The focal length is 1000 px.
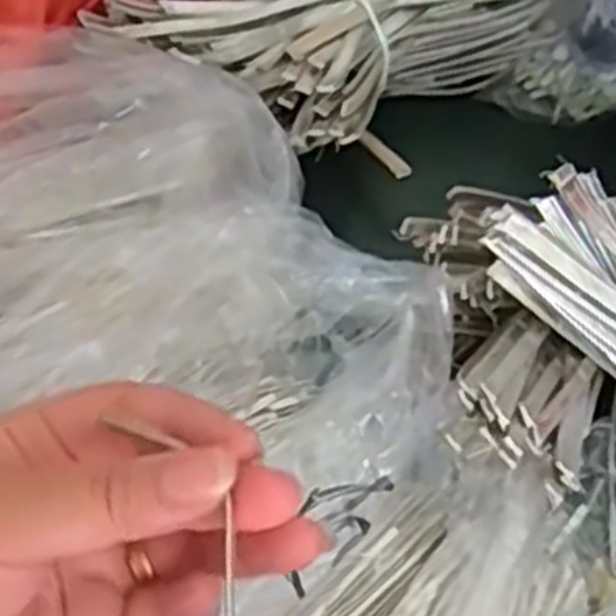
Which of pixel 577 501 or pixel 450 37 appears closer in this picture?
pixel 577 501

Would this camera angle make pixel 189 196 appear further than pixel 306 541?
Yes

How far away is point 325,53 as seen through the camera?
48.9 centimetres

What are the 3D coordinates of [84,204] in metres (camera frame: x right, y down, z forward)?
(-0.089, -0.041, 0.397)

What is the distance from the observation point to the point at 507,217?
39.2 cm

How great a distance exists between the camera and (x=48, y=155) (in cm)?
38.8

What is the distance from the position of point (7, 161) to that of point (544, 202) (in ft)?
0.70

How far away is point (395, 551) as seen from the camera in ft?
1.31

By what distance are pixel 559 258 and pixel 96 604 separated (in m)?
0.23

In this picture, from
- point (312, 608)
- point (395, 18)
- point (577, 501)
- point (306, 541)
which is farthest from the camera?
point (395, 18)

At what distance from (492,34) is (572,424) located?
0.800ft

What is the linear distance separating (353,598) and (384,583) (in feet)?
0.04

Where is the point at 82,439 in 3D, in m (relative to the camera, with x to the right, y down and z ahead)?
(-0.059, 0.035, 0.260)

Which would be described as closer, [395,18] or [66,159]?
[66,159]

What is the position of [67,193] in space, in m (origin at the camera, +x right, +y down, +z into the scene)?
(-0.095, -0.045, 0.395)

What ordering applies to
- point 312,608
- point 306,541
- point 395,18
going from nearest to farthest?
point 306,541 → point 312,608 → point 395,18

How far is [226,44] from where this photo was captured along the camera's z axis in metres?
0.49

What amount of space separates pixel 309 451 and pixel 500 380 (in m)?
0.09

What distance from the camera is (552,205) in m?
0.41

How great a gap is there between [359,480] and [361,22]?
0.835ft

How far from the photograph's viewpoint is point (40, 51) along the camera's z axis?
456mm

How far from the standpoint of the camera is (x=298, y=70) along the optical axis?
1.592 ft

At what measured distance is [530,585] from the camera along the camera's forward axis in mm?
389
